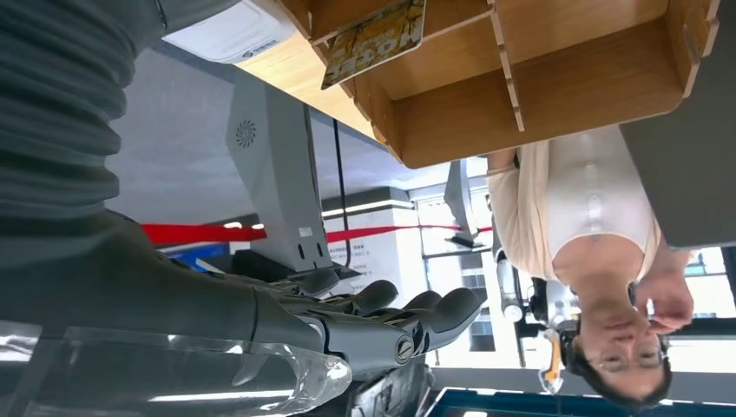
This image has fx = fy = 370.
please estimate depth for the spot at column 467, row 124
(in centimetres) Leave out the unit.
30.2
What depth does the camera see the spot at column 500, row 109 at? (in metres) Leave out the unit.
0.290
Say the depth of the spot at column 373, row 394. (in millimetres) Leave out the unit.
3018
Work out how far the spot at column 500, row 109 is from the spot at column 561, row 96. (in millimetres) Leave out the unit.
43
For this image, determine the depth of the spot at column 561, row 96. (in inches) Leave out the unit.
10.6
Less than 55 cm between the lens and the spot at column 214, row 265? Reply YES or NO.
NO.
